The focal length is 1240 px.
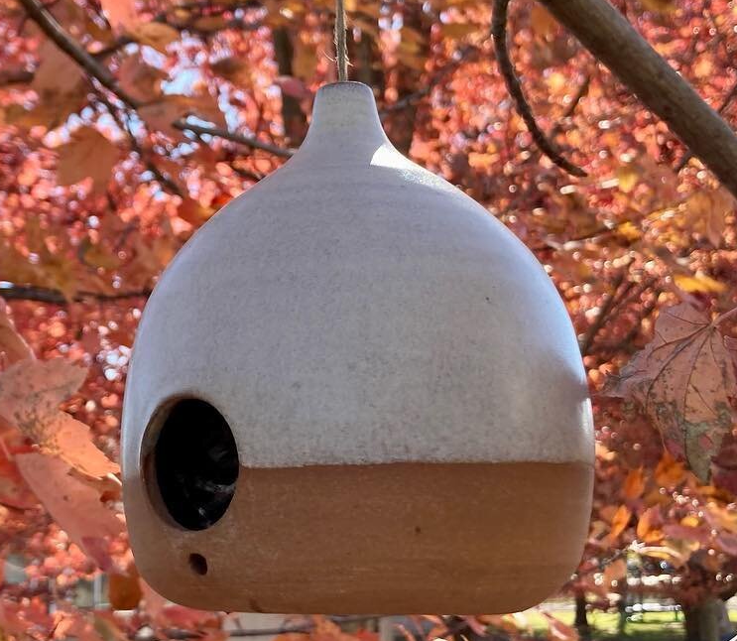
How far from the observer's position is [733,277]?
7248 mm

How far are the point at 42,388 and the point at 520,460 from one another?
482 millimetres

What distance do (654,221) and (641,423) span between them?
337 cm

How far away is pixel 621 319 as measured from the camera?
6320mm

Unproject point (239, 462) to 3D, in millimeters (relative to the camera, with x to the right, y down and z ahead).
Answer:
(-107, 118, 1025)

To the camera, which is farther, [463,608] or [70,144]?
[70,144]

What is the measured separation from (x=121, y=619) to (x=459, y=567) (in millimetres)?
2045

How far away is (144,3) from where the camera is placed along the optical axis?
14.9ft

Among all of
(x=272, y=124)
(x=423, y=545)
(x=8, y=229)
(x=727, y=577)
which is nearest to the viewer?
(x=423, y=545)

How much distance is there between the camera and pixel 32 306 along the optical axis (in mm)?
4863

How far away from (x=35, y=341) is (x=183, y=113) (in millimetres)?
2752

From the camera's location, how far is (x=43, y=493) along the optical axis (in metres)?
1.23

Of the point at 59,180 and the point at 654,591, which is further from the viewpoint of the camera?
the point at 654,591

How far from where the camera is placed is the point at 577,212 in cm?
352

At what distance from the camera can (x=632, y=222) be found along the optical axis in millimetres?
3347

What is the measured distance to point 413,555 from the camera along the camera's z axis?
3.34 feet

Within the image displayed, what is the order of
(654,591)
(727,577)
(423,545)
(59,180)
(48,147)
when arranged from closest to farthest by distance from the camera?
(423,545)
(59,180)
(727,577)
(48,147)
(654,591)

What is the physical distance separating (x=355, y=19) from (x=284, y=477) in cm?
337

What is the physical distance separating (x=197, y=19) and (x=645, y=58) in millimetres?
2283

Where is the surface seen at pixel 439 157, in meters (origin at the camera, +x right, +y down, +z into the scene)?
(0.28, -0.65, 4.99)

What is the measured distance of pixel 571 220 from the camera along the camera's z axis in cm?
347

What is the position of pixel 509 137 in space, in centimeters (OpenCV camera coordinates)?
(56, -73, 502)

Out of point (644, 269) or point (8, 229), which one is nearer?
point (644, 269)
